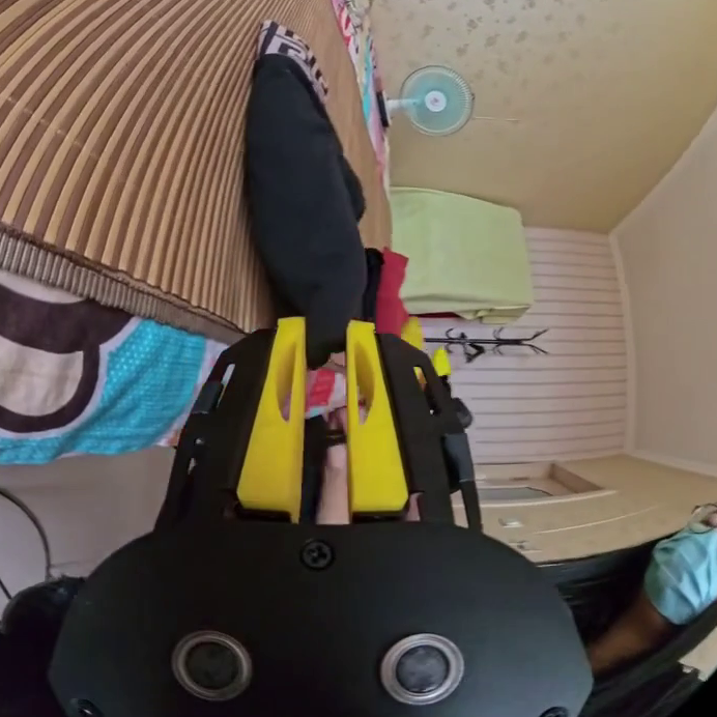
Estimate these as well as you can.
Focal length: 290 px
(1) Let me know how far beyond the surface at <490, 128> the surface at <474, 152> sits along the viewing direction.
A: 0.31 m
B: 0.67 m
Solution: A
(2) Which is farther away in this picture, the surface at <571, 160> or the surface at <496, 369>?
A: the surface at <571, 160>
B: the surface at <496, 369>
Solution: B
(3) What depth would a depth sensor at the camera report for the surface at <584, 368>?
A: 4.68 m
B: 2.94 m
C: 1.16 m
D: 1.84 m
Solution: B
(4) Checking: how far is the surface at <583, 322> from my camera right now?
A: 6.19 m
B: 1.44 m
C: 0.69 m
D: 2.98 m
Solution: D
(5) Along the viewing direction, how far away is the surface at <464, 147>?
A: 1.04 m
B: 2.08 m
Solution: B
